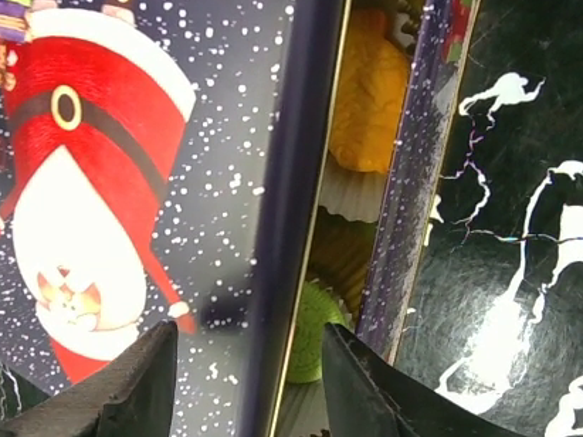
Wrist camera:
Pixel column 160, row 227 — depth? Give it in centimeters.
15.1 centimeters

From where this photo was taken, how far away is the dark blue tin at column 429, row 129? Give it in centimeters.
15.1 centimeters

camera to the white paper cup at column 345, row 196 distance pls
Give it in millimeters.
175 millimeters

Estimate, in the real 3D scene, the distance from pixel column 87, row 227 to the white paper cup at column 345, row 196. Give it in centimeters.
8.0 centimeters

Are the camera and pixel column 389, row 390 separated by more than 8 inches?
no

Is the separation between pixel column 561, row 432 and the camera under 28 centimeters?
yes

